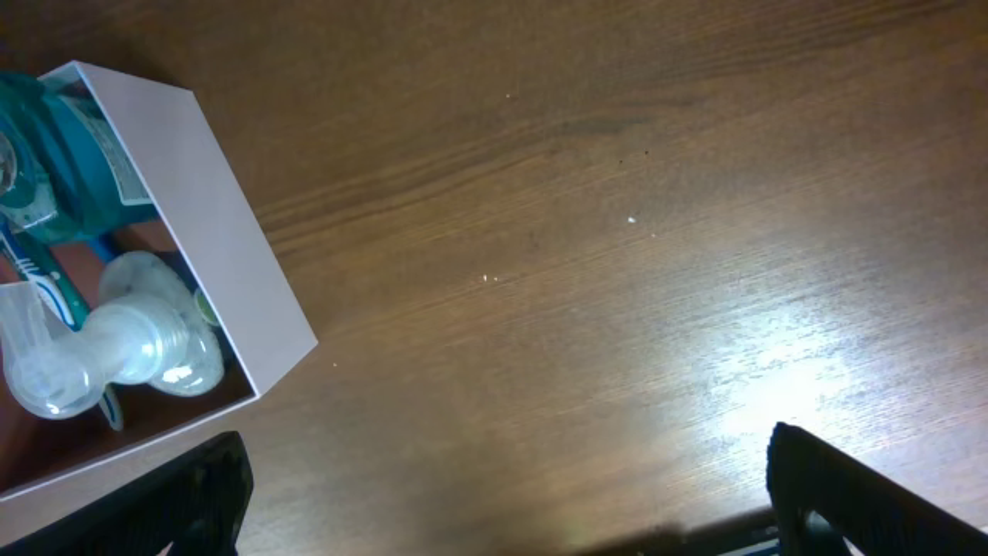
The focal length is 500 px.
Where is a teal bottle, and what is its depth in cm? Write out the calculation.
Pixel: (73, 195)
Edges: (77, 94), (77, 240)
Apparent span = 240 − 94 = 146 px
Actual span ≈ 7.1 cm
Distance from the camera = focal length × actual span ÷ apparent span = 500 × 7.1 ÷ 146 = 24.3 cm
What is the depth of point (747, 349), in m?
0.360
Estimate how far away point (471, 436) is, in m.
0.377
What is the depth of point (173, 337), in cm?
24.2
